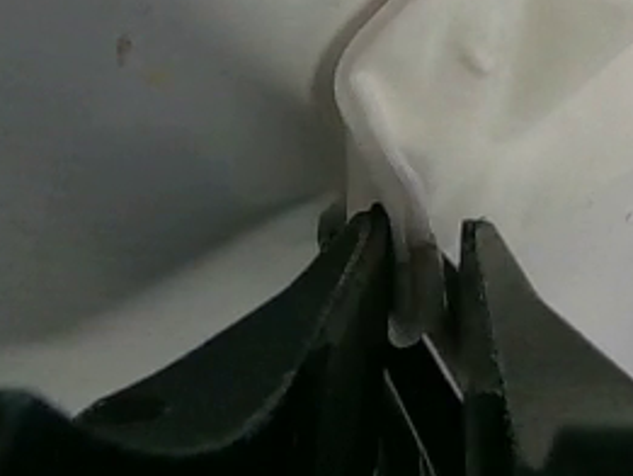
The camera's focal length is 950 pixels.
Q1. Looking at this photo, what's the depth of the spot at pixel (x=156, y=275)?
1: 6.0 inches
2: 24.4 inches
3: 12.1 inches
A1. 1

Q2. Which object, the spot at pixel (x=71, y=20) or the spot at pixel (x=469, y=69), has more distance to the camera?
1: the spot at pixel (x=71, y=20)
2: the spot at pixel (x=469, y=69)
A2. 2

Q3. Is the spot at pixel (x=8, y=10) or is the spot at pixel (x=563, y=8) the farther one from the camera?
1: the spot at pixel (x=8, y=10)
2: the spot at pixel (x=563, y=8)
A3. 2

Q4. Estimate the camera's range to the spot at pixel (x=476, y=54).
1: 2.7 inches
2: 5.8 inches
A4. 2

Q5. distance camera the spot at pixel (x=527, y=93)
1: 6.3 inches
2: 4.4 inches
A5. 1

